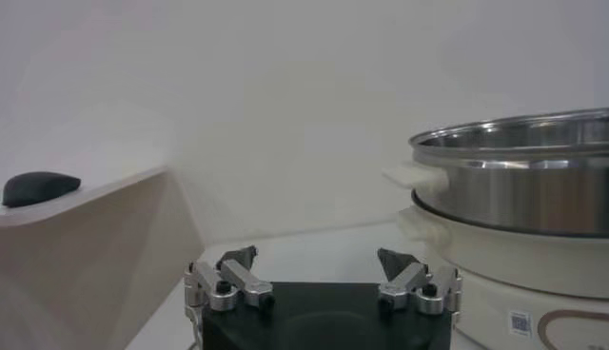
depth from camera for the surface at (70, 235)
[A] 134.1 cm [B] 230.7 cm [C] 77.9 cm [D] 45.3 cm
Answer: [C] 77.9 cm
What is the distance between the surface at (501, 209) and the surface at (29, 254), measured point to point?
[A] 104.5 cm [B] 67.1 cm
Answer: [A] 104.5 cm
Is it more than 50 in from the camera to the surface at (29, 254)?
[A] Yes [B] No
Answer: [B] No
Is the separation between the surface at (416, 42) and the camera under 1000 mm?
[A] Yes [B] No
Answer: [A] Yes
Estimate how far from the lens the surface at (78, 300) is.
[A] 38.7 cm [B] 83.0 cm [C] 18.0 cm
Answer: [B] 83.0 cm
